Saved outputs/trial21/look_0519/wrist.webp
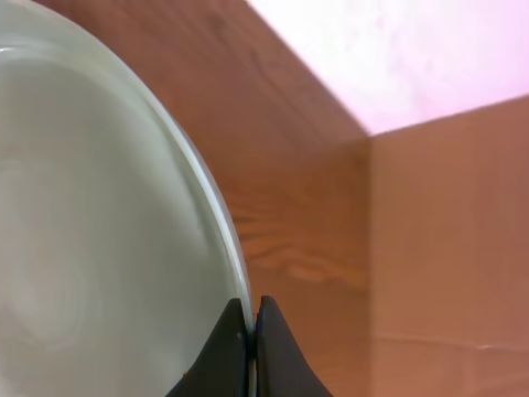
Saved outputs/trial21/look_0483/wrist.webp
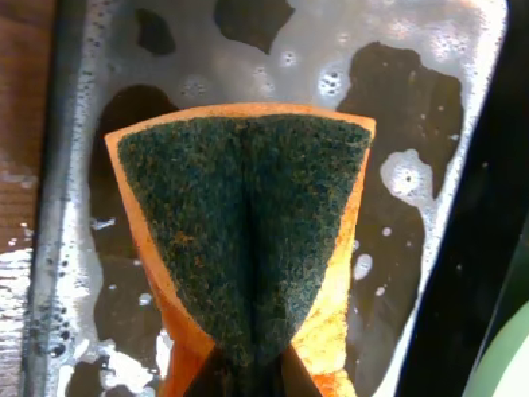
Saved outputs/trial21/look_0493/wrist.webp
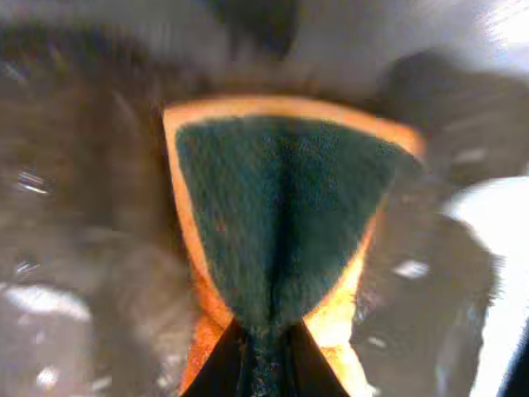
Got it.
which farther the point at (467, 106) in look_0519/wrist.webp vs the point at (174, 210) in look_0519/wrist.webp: The point at (467, 106) in look_0519/wrist.webp.
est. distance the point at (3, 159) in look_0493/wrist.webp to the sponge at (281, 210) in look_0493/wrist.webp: 0.065 meters.
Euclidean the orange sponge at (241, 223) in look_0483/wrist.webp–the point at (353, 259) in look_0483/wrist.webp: 0.123 meters.
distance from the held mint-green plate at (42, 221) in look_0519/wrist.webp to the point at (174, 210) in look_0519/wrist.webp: 0.050 meters.
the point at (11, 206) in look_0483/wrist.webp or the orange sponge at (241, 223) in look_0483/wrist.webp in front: The orange sponge at (241, 223) in look_0483/wrist.webp.
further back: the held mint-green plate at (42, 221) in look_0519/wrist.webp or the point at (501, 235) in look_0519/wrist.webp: The point at (501, 235) in look_0519/wrist.webp.
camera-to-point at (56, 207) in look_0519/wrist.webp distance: 0.117 meters.
